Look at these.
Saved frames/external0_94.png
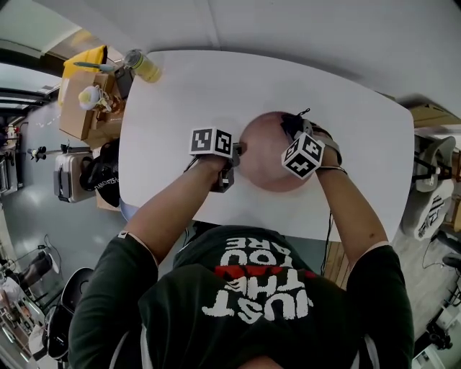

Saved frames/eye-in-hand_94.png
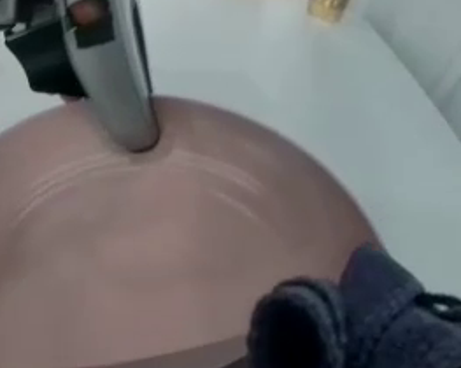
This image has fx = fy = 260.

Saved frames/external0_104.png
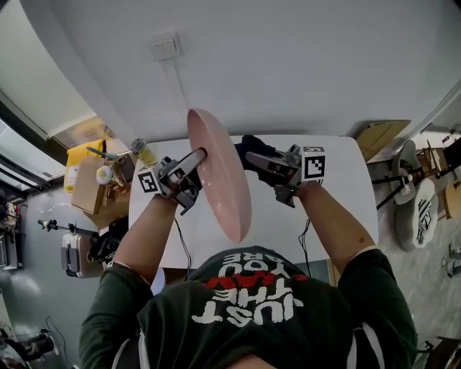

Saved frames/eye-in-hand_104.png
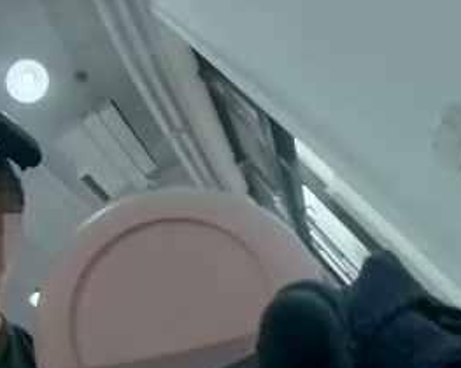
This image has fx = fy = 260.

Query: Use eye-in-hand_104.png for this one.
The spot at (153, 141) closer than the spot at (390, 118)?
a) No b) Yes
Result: a
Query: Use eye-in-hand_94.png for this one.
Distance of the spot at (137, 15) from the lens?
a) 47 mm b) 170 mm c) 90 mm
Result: b
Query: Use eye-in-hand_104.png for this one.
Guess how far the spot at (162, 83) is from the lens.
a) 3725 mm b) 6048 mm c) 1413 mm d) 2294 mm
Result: a
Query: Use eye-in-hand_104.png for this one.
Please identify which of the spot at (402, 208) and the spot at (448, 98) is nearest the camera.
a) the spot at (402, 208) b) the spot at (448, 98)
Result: b
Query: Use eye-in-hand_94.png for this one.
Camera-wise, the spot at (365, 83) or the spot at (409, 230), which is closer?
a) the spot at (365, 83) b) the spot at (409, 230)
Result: b
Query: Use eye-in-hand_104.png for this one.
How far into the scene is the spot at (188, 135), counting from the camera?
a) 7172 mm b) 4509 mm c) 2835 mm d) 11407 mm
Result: b
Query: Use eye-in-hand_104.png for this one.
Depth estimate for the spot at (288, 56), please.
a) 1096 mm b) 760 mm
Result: b
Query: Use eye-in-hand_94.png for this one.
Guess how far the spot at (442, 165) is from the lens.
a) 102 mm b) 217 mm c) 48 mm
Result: b
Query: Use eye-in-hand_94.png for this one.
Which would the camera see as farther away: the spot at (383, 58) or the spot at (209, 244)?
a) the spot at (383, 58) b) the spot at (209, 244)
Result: a
